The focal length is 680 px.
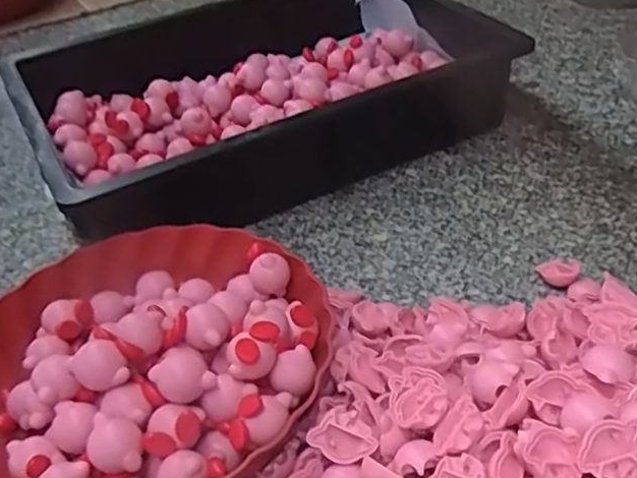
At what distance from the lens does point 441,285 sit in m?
0.526

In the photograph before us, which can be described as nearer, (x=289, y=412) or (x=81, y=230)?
(x=289, y=412)

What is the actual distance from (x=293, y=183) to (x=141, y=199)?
0.139 m

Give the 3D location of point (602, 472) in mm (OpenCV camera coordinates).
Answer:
(134, 110, 307)

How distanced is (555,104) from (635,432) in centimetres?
47.8

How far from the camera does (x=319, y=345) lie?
1.501 ft

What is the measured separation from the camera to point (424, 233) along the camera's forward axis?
1.884 feet

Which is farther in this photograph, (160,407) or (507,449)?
(160,407)

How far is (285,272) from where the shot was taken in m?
0.492

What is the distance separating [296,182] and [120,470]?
305 mm

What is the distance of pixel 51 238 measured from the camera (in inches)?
24.52

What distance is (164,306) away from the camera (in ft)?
1.583

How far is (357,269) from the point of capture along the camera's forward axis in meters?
0.553

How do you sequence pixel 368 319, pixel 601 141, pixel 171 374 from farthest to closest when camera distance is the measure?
pixel 601 141 → pixel 368 319 → pixel 171 374

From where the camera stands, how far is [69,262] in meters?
0.528

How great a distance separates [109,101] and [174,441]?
1.532 ft

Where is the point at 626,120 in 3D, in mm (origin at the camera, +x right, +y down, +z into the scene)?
(309, -119, 670)

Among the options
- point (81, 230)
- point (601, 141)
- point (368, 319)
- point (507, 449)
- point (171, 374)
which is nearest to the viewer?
point (507, 449)

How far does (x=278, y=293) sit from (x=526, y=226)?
0.222 metres

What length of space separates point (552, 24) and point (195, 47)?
44.1cm

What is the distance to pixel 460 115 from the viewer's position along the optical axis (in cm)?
65.9

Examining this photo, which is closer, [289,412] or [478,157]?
[289,412]

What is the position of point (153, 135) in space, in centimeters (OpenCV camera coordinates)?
(-15.8, -9.8, 67.7)
